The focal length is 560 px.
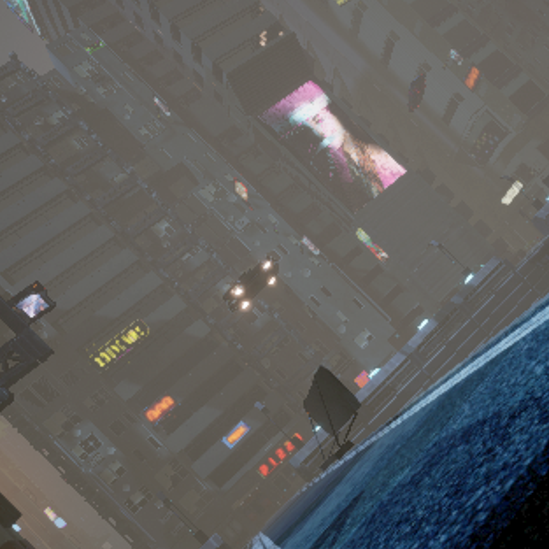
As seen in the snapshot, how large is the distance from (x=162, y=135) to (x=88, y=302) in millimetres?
19788

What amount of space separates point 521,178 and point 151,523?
203 ft

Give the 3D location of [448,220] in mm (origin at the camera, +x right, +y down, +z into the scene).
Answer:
(18401, -5645, 58092)

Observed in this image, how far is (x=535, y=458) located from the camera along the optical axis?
179 centimetres

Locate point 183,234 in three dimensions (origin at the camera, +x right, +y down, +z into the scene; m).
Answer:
(-8.15, -3.44, 57.77)

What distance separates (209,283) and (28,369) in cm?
2868

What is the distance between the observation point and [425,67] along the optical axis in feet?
256

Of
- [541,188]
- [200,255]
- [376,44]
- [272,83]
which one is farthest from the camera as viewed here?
[376,44]

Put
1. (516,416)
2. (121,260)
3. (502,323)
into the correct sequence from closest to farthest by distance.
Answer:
(516,416), (502,323), (121,260)

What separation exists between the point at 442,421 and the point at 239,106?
59.9 meters

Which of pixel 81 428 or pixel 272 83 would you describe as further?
pixel 272 83

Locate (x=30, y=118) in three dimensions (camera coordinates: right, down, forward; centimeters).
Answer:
(-2229, -1416, 6221)

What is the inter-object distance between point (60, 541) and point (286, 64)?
223 ft

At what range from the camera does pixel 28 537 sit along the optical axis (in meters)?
75.4

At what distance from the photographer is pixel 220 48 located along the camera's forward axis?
201 feet

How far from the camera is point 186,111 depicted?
6549cm

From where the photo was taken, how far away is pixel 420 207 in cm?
5855

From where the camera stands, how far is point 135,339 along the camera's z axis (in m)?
49.8

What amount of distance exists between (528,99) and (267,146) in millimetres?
36884

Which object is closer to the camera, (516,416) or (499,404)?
(516,416)

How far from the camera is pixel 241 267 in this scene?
2226 inches

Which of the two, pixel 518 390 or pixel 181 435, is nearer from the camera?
pixel 518 390

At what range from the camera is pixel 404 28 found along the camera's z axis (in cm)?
7995
